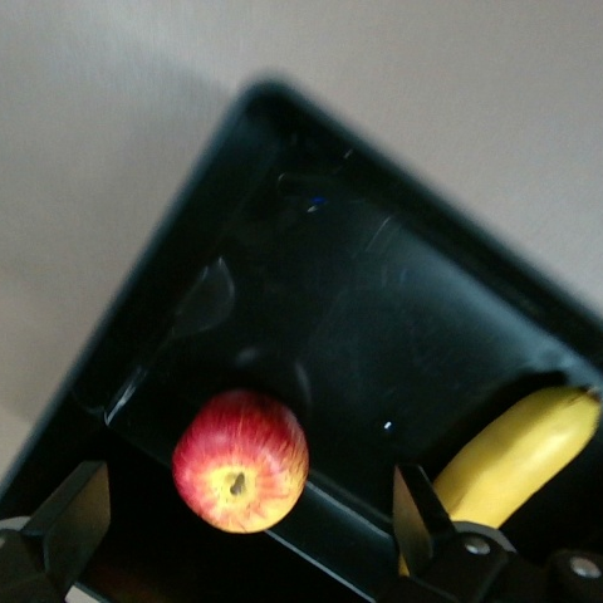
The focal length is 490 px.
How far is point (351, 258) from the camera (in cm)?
27.9
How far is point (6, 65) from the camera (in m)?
0.27
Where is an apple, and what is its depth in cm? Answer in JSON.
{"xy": [239, 460], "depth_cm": 24.4}
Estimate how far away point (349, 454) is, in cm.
31.0
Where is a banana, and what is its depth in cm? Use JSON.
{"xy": [509, 455], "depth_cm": 26.2}
